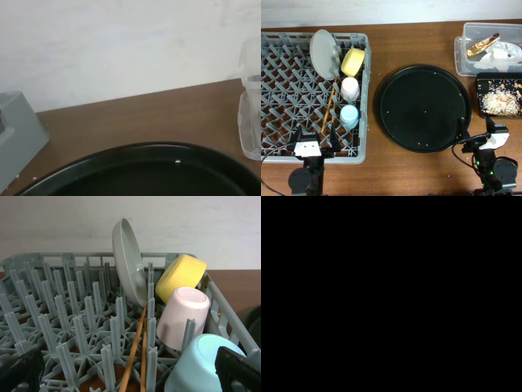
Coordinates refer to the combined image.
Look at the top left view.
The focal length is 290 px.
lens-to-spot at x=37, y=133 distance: 56 centimetres.
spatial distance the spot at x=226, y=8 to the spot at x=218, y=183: 35 centimetres.
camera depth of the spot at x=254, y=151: 35 centimetres.
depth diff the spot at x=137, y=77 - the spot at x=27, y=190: 23 centimetres.
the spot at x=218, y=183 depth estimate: 33 centimetres.
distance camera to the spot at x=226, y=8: 54 centimetres.
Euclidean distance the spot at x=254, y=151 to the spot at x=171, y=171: 11 centimetres.
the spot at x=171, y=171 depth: 38 centimetres.
